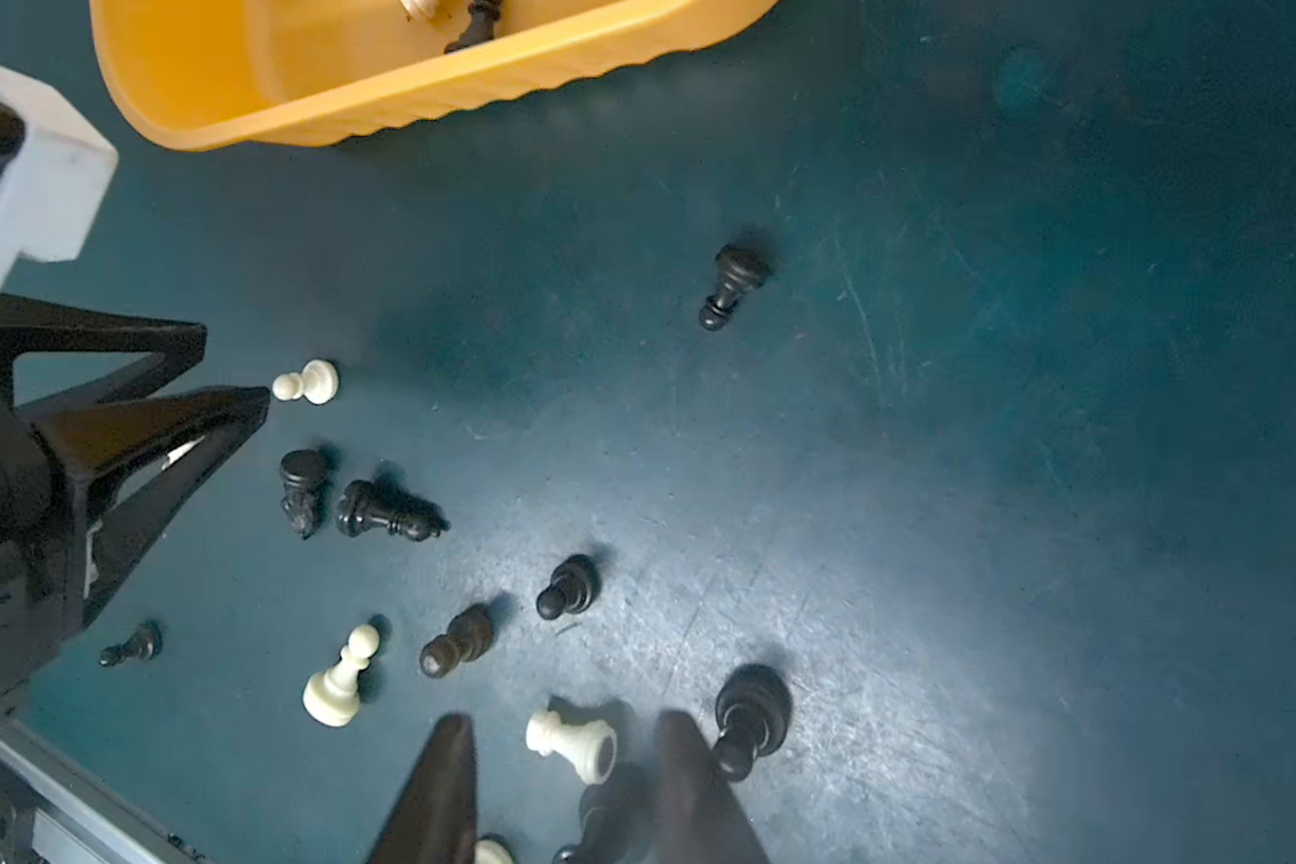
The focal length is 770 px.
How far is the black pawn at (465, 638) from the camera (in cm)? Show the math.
True span ≈ 3.0 cm
Endpoints: (426, 676), (490, 615)
Span in pixels = √((490 − 426)² + (676 − 615)²) = 88 px
Depth = focal length × true span ÷ span in pixels = 770 × 3.0 ÷ 88 = 26.2 cm
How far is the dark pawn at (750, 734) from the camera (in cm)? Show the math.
True span ≈ 3.2 cm
Endpoints: (748, 774), (756, 664)
Span in pixels = √((756 − 748)² + (774 − 664)²) = 110 px
Depth = focal length × true span ÷ span in pixels = 770 × 3.2 ÷ 110 = 22.4 cm
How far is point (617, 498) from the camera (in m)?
0.254
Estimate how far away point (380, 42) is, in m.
0.291
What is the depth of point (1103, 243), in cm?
19.5
